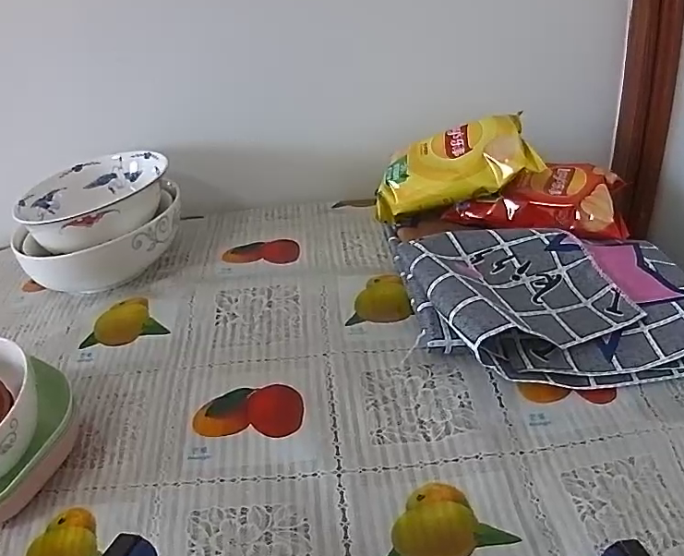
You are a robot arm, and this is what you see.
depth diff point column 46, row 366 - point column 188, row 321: -11 centimetres
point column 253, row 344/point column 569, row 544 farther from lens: point column 253, row 344
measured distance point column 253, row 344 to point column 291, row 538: 19 centimetres
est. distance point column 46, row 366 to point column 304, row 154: 42 centimetres
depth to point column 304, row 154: 71 centimetres
